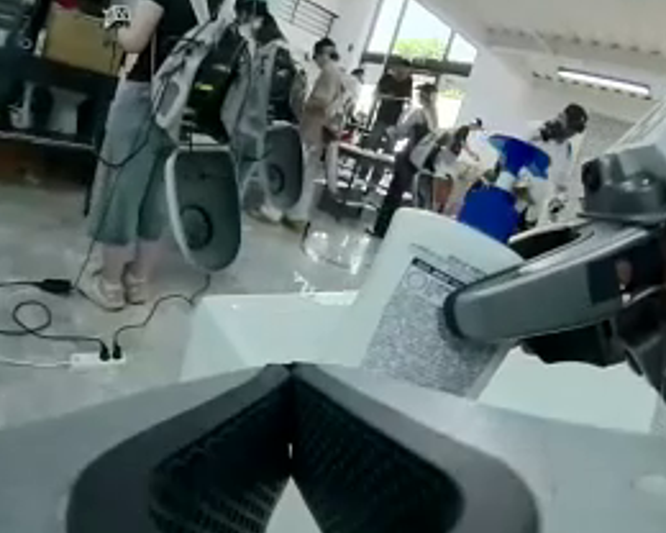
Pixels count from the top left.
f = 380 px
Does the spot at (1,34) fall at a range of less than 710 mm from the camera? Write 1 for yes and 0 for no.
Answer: 0
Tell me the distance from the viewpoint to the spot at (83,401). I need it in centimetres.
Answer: 106.7 cm
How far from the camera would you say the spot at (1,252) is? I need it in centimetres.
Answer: 146.1 cm
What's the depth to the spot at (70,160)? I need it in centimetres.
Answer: 247.8 cm
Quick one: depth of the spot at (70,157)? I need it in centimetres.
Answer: 247.1 cm
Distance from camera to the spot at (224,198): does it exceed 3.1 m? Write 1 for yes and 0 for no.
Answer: 0
